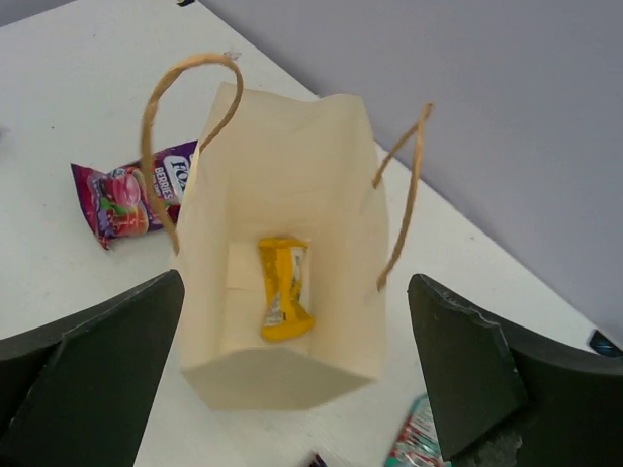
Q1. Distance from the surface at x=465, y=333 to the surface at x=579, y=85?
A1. 42.6 centimeters

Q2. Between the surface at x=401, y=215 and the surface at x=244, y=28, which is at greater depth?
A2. The surface at x=244, y=28

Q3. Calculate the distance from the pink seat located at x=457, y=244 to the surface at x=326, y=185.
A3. I'd need a view that shows the pink seat, and this one doesn't.

